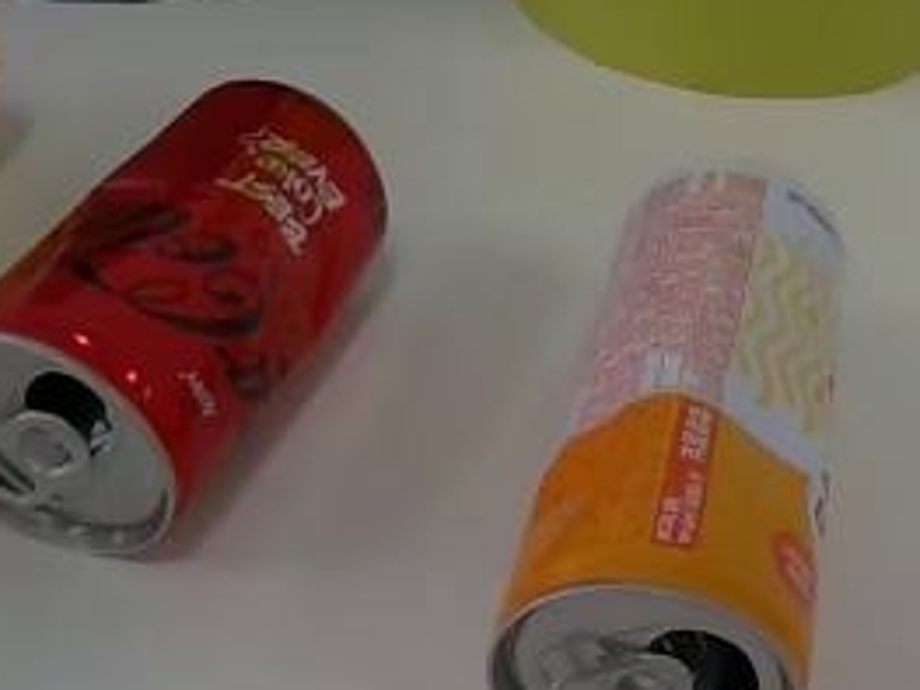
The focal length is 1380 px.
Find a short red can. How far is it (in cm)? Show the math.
Position in the image: (99, 387)
Endpoints: (72, 217), (260, 405)
Apparent span = sqrt((260 - 72)^2 + (405 - 217)^2) = 266 px
Physical span ≈ 5.0 cm
Distance = focal length * physical span / apparent span = 1380 * 5.0 / 266 = 25.9 cm
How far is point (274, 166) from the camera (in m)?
0.289
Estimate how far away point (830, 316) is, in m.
0.281
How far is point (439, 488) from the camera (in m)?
0.293
